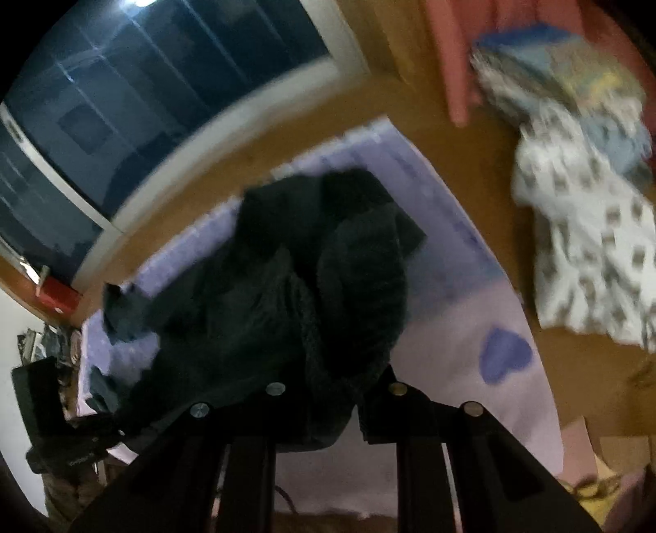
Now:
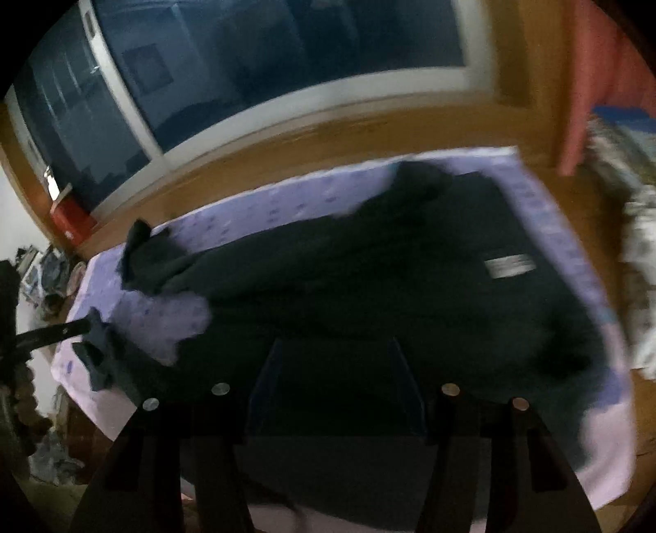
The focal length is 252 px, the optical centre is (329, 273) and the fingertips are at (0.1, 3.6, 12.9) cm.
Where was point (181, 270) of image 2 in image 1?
[143, 318]
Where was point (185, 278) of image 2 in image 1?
[148, 321]
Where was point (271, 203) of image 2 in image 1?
[196, 245]
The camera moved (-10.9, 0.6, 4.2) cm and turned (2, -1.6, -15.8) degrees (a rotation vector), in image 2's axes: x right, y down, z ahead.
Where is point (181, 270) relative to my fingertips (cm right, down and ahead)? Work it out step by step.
Match in image 1: (143, 318)
Lens distortion: too large to triangulate
Estimated depth ≈ 29.2 cm
Right of the camera ≈ -19.6 cm
Down from the camera ≈ -0.4 cm
Offset = (right, down, depth) − fingertips = (-19.6, -0.4, 29.2) − (0.1, 3.6, 12.9) = (-19.7, -4.0, 16.3) cm
If I closed now, would that point be between the fingertips? no
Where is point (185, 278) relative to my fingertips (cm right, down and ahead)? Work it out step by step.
Match in image 1: (148, 321)
Lens distortion: too large to triangulate
Estimated depth ≈ 27.9 cm
Right of the camera ≈ -18.0 cm
Down from the camera ≈ 0.7 cm
Offset = (right, down, depth) − fingertips = (-18.0, 0.7, 27.9) − (0.1, 3.6, 12.9) = (-18.1, -2.9, 15.0) cm
If I closed now, would that point be between the fingertips? no
